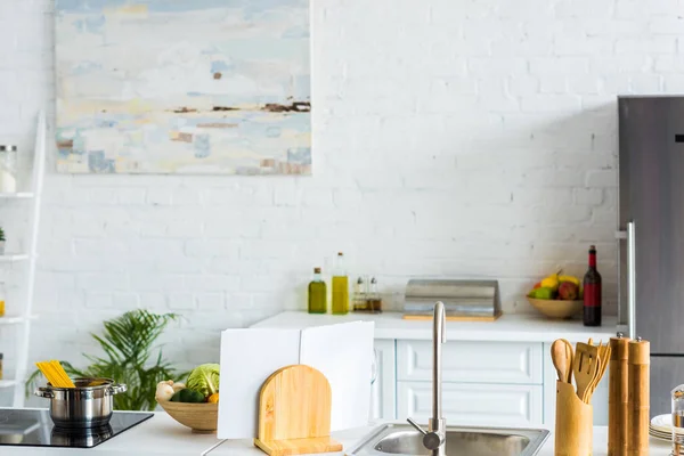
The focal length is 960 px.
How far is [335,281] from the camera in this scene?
4480 mm

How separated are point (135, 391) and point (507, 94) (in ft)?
7.22

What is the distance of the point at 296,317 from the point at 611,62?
1.83m

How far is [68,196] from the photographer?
4.80 metres

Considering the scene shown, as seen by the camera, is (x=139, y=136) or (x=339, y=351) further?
(x=139, y=136)

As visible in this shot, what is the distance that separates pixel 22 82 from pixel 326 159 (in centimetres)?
160

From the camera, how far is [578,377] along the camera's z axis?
2219 millimetres

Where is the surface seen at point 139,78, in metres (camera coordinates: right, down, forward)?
(-0.99, -0.73, 4.68)

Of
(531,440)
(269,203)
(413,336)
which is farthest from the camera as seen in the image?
(269,203)

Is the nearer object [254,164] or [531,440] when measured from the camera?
[531,440]

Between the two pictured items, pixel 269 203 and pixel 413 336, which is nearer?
pixel 413 336

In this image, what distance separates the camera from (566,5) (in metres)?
4.37

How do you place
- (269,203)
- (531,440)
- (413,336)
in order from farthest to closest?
(269,203) → (413,336) → (531,440)

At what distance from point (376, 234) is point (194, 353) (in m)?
1.08

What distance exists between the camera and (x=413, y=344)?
3.97 m

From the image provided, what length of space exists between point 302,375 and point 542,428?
0.68 meters

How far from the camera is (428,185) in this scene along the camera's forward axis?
177 inches

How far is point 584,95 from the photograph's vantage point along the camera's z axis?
14.3ft

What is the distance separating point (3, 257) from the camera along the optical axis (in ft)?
14.9

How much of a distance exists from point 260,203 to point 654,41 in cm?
196

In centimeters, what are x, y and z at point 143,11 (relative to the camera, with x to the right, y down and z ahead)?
(-97, -105, 466)

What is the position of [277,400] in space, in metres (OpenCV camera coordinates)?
(-0.16, 0.42, 2.34)

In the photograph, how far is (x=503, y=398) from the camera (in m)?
3.92
